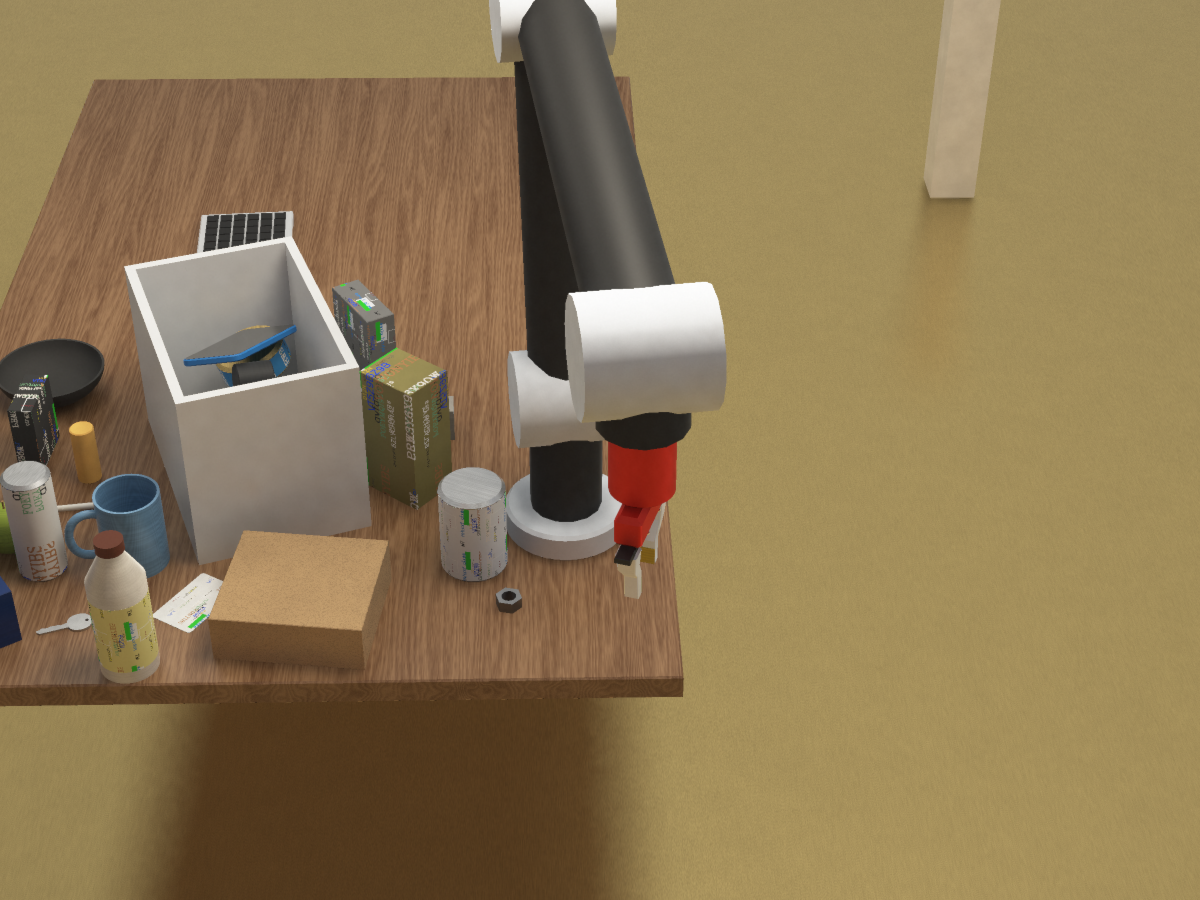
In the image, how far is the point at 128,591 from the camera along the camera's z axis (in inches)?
78.10

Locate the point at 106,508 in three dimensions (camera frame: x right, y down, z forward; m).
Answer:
(-0.549, 0.065, 2.187)

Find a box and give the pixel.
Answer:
[33,420]

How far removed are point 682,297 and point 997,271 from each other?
250.3 centimetres

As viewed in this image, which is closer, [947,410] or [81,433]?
[81,433]

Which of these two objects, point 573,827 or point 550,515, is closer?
point 550,515

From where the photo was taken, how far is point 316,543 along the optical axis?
84.55 inches

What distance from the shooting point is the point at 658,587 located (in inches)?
85.76

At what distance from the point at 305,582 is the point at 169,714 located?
92.5cm

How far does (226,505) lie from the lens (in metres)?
2.171

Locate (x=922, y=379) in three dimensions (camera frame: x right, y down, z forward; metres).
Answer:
(0.598, -0.131, 3.650)

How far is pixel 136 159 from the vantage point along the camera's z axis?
9.757ft

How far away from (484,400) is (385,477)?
22.4 cm

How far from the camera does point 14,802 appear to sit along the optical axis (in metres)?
2.778

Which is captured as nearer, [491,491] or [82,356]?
[491,491]

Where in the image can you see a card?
(191,604)

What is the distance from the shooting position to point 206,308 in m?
2.357

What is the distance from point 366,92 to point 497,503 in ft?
4.063

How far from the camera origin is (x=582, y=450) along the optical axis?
2.161 meters
